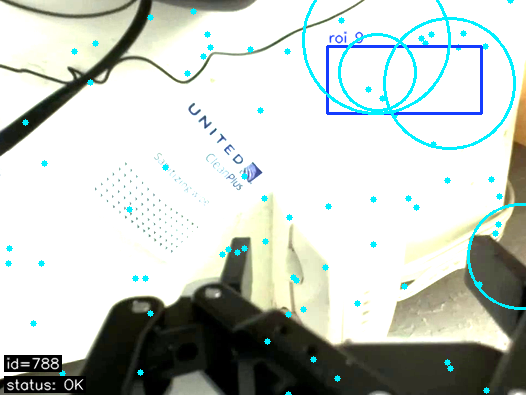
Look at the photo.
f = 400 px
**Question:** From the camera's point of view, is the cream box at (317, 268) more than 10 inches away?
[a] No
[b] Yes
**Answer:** [a] No

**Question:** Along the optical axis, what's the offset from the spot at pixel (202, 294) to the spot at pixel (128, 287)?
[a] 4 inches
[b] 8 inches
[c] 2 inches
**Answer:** [a] 4 inches

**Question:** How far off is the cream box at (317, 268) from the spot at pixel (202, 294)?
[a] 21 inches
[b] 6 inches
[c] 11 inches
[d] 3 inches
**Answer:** [d] 3 inches

